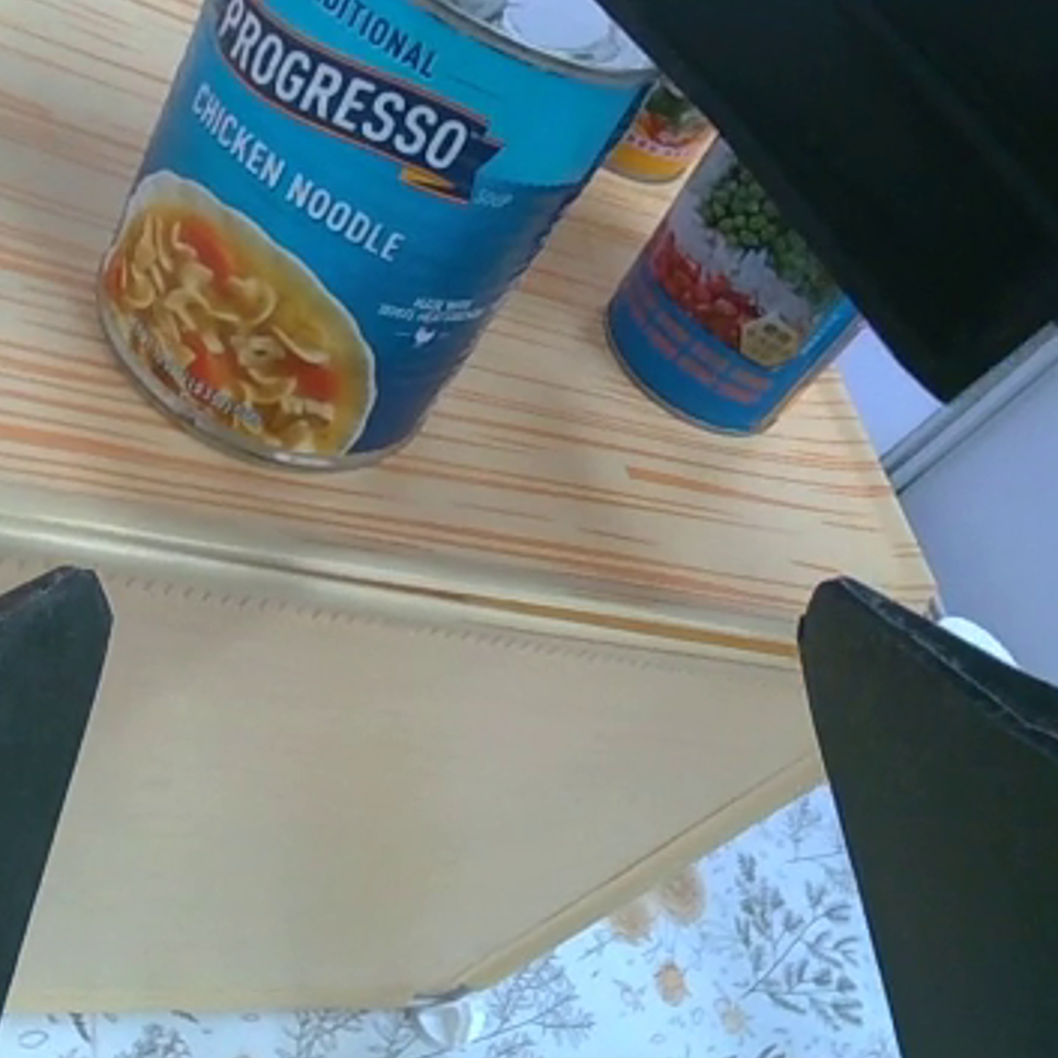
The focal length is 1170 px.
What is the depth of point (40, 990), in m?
0.41
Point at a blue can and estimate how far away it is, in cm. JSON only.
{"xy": [397, 94], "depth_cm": 19.4}
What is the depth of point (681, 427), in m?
0.34
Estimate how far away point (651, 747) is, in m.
0.32
